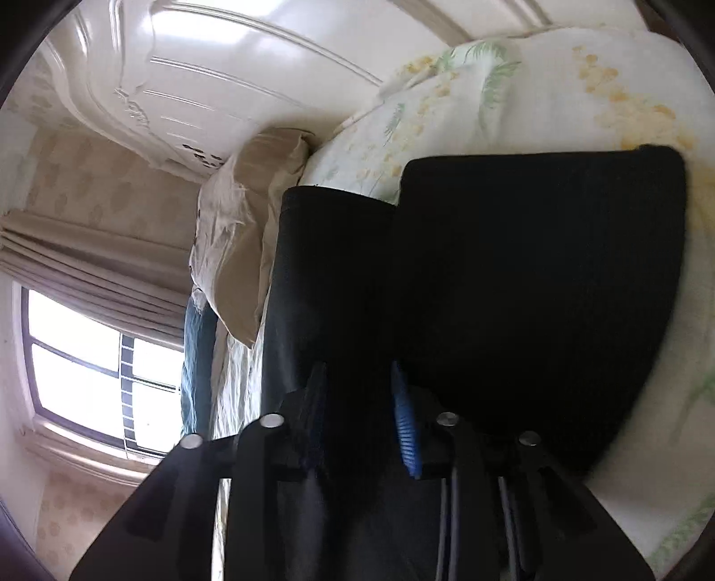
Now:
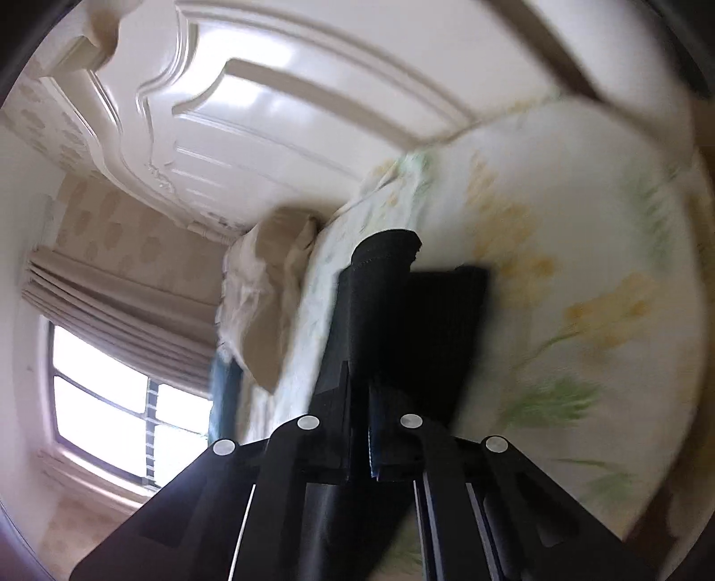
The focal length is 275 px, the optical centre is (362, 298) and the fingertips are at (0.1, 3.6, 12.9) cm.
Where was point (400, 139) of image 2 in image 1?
[447, 32]
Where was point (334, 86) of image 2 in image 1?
out of view
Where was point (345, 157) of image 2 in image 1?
[365, 56]
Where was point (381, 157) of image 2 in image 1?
[415, 53]
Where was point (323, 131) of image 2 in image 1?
[357, 18]
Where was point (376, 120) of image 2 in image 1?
[424, 5]
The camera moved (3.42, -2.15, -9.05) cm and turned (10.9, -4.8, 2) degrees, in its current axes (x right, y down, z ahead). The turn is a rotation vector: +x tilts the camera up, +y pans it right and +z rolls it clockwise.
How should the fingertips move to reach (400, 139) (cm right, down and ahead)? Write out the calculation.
Match in image 1: (447, 32)
Lens distortion: too large to triangulate
Estimated depth: about 23.7 cm
Right of the camera: about 3.8 cm
Down from the camera: about -15.6 cm
Offset = (right, down, depth) - fingertips = (3.8, -15.6, 23.7) - (0.1, 3.6, 12.9) = (3.7, -19.2, 10.8) cm
If I closed now, would that point be between the fingertips? no
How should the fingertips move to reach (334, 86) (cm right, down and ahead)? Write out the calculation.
Match in image 1: out of view, so can't triangulate
Estimated depth: about 18.6 cm
Right of the camera: about -2.4 cm
Down from the camera: about -18.4 cm
Offset = (right, down, depth) - fingertips = (-2.4, -18.4, 18.6) - (0.1, 3.6, 12.9) = (-2.5, -22.0, 5.7) cm
If I closed now, would that point be between the fingertips? no
